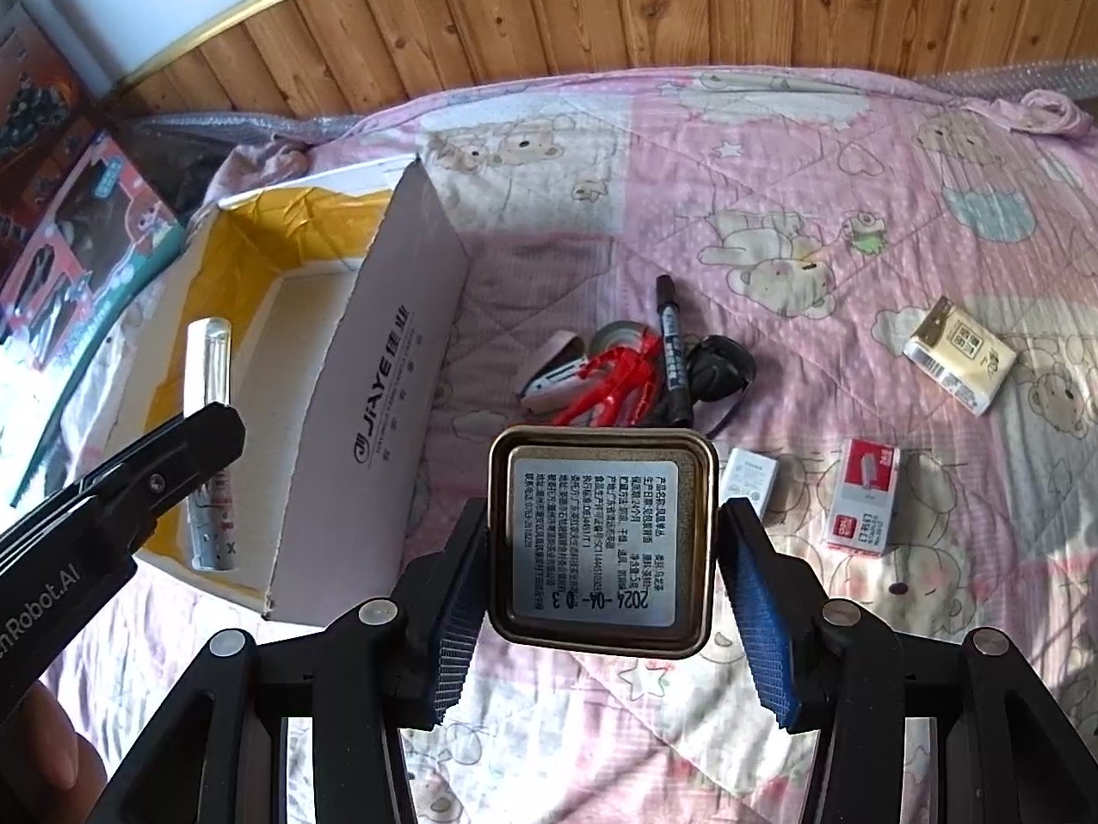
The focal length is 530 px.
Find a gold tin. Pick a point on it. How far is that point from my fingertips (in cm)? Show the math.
Where the fingertips would meet: at (608, 519), depth ≈ 12.9 cm
Gold tin: at (601, 542), depth ≈ 10.2 cm
Forward = object depth − fingertip depth = 10.2 − 12.9 = -2.7 cm
Right of the fingertips ≈ -0.1 cm
Down from the fingertips ≈ -0.3 cm
Straight-line distance = √(forward² + right² + down²) = √((-2.7)² + (-0.1)² + (-0.3)²) = 2.7 cm
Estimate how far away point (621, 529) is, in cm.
10.2
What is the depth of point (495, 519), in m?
0.106
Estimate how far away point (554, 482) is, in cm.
10.6
